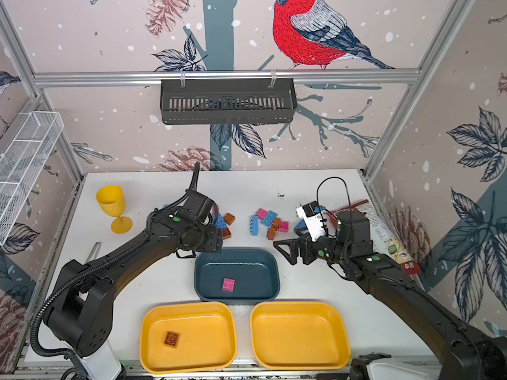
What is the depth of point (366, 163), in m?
1.262
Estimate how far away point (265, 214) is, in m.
1.103
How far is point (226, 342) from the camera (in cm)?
81.9
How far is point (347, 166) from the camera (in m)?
1.265
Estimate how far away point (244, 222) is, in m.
1.089
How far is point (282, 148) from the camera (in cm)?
122.4
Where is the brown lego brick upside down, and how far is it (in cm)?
(171, 339), 81.2 cm
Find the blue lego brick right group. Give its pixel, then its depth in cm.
(270, 215), 110.6 cm
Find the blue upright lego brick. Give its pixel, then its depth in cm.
(254, 224), 106.2 cm
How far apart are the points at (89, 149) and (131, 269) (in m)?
0.824
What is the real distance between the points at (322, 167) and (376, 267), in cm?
75.3
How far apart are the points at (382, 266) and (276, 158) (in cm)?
71.3
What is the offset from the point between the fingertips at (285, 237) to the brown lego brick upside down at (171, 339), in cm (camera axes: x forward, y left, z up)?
-2.8, 31.1, -26.8
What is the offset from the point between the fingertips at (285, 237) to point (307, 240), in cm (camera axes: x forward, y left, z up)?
-10.5, -2.6, 0.5
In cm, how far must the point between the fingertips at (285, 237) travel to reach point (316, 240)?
10.9
